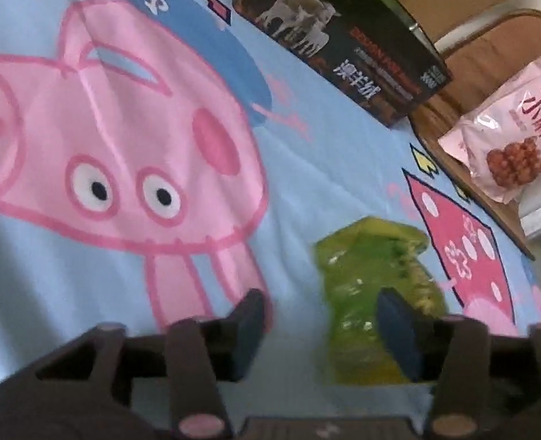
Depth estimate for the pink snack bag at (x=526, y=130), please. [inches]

18

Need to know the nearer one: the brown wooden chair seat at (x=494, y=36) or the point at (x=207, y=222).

point at (x=207, y=222)

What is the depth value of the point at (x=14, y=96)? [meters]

0.13

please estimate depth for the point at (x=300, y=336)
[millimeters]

177

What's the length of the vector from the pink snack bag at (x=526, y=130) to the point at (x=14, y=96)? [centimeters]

52

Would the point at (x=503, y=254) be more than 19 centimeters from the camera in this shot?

Yes

